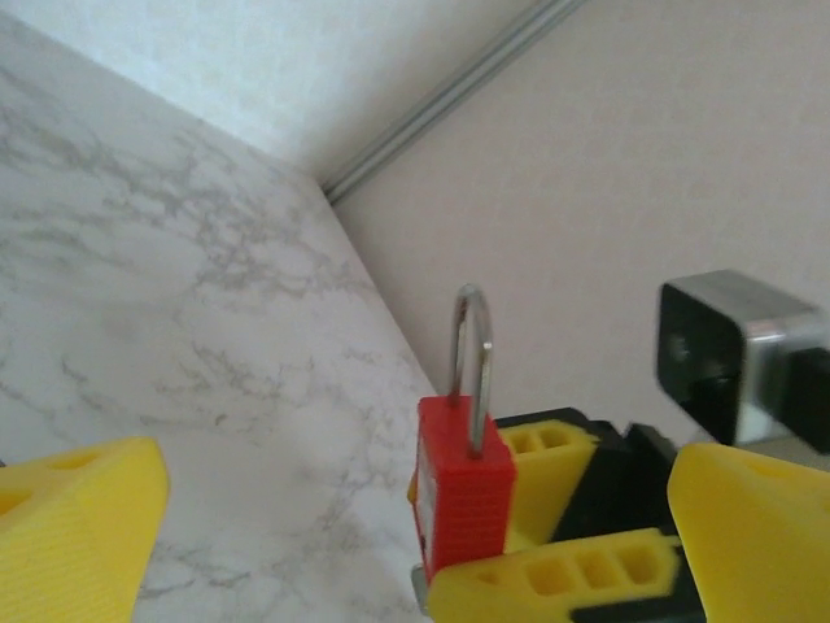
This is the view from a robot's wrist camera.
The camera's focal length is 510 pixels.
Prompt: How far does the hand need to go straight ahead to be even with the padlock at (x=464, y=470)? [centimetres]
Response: Around 2.1 centimetres

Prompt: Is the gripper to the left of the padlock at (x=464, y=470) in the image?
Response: Yes

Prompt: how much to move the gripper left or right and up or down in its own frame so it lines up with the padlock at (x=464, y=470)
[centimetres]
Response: Right 1.1 centimetres, down 2.4 centimetres

